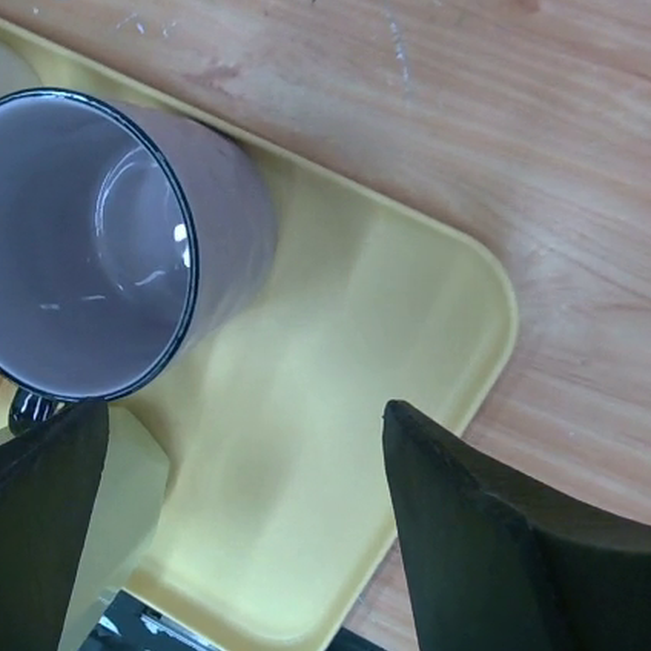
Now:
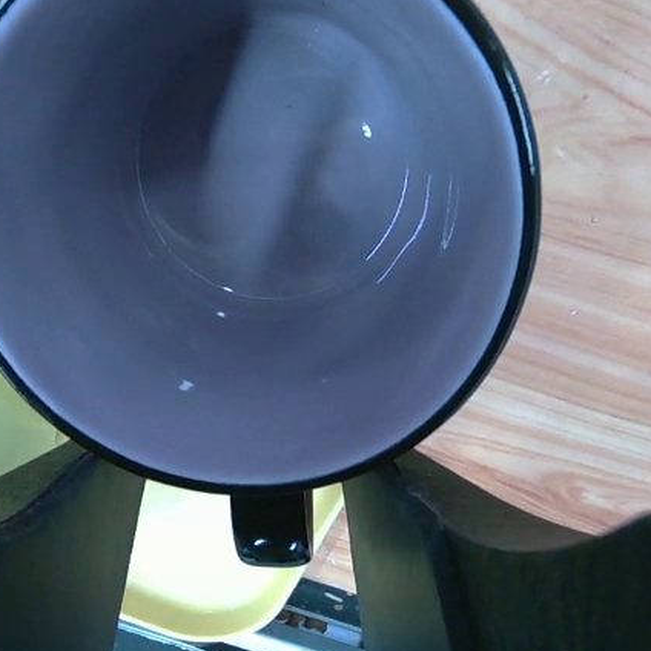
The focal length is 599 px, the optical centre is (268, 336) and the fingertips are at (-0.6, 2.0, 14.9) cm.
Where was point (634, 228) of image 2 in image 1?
[618, 372]
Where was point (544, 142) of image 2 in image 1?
[542, 303]
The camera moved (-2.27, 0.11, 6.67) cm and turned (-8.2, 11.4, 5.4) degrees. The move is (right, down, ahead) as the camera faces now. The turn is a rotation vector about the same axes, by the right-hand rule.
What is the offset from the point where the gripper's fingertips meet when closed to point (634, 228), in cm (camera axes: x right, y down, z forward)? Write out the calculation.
Same point in image 1: (618, 372)
Lens distortion: small
Corrected for the turn = (618, 372) rotated by (8.2, -11.4, -5.4) degrees = (472, 261)
Disparity in x = 472 - 634 = -162 px
Pixels from centre = 472 - 268 = 204 px
Depth = (focal length × move right - pixels from centre × move ahead) / disparity = (599 × (-2.27) - 204 × 6.67) / (-162) = (-1359.73 - 1360.68) / (-162) = -2720.41 / (-162) = 16.8 cm
Right of the camera ≈ 10.4 cm
Down from the camera ≈ -3.1 cm
Offset = (right, down, depth) - fingertips = (10.4, -3.1, 16.8) - (-0.6, 2.0, 14.9) = (11.0, -5.1, 1.9) cm
Would the fingertips close on that exact spot? no
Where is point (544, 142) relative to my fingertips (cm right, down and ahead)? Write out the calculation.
Same point in image 1: (542, 303)
Lens distortion: small
Corrected for the turn = (542, 303) rotated by (8.2, -11.4, -5.4) degrees = (404, 201)
Disparity in x = 404 - 544 = -140 px
Pixels from centre = 404 - 268 = 136 px
Depth = (focal length × move right - pixels from centre × move ahead) / disparity = (599 × (-2.27) - 136 × 6.67) / (-140) = (-1359.73 - 907.12) / (-140) = -2266.85 / (-140) = 16.2 cm
Right of the camera = (x - centre x) × depth / focal length = (544 - 268) × 16.2 / 599 = 7.5 cm
Down from the camera = (y - centre y) × depth / focal length = (142 - 336) × 16.2 / 599 = -5.2 cm
Offset = (right, down, depth) - fingertips = (7.5, -5.2, 16.2) - (-0.6, 2.0, 14.9) = (8.1, -7.2, 1.3) cm
Would the fingertips close on that exact spot? no
